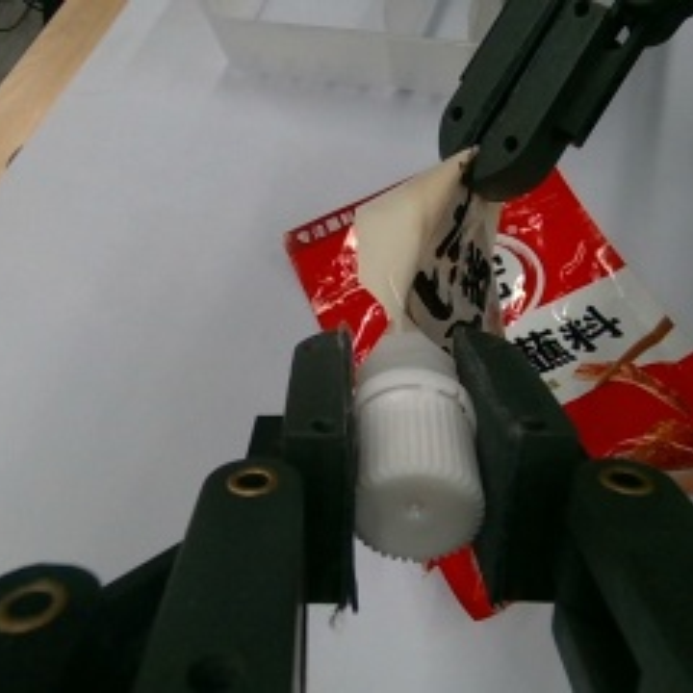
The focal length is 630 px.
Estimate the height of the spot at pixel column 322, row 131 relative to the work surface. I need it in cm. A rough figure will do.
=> 0
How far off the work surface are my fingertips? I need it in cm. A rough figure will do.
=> 19
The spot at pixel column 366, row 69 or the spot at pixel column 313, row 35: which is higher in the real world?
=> spot at pixel column 313, row 35
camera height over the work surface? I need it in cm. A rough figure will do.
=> 29
